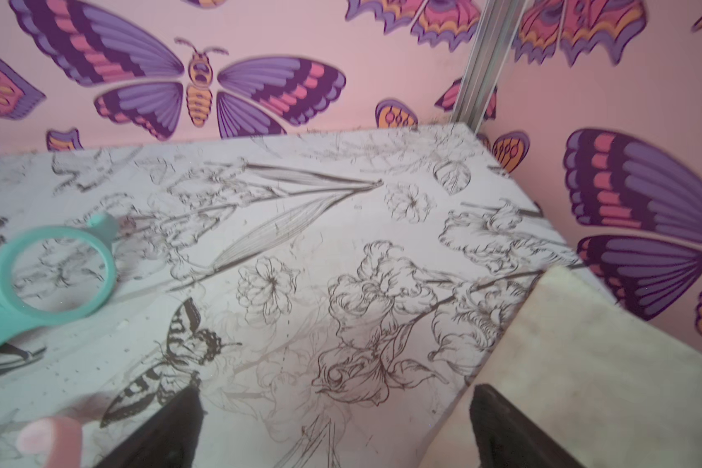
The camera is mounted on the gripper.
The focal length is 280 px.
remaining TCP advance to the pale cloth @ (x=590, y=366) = 7.7 centimetres
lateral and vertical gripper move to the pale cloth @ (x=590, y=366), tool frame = Right: 17.7 centimetres; down: 7.1 centimetres
